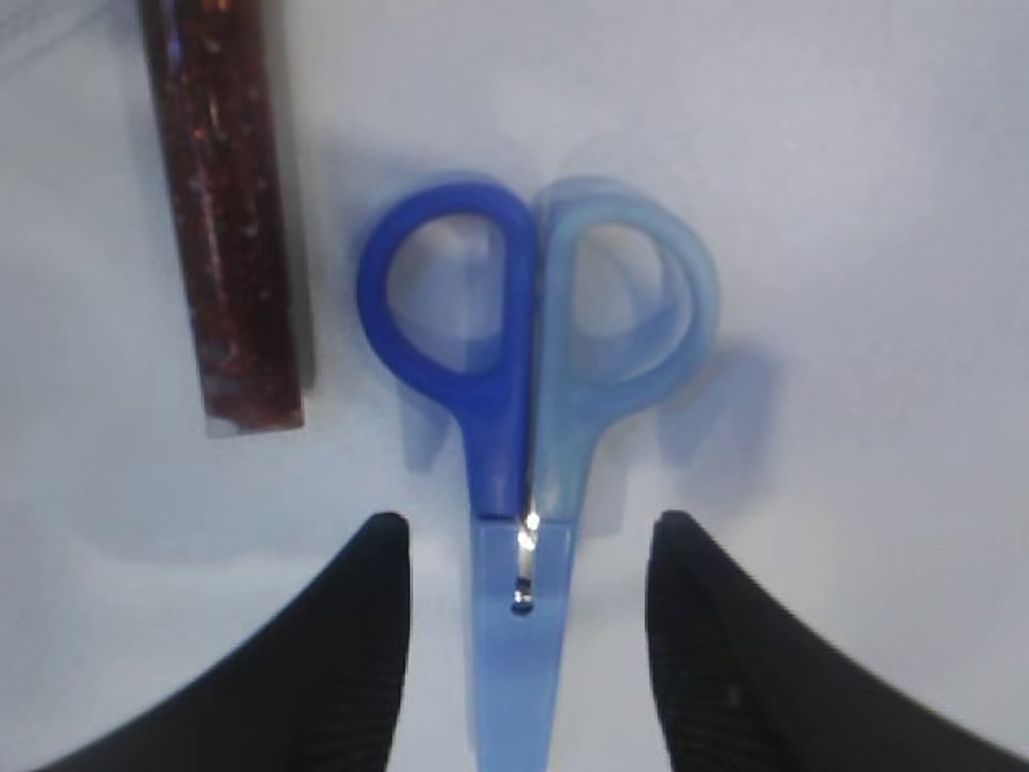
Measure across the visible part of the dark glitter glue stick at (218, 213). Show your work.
Actual size ≈ 1.3 cm
Opposite edges: (176, 218), (279, 207)
Size in pixels = sqrt((279 - 176)^2 + (218 - 207)^2) = 104 px
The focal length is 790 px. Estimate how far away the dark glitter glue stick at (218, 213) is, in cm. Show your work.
Distance = focal length * actual size / size in pixels = 790 * 1.3 / 104 = 9.9 cm
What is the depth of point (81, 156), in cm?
11.0
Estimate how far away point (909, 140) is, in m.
0.111
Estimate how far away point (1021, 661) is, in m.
0.154
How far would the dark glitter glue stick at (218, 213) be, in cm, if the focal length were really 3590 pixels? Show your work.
Distance = focal length * actual size / size in pixels = 3590 * 1.3 / 104 = 44.9 cm
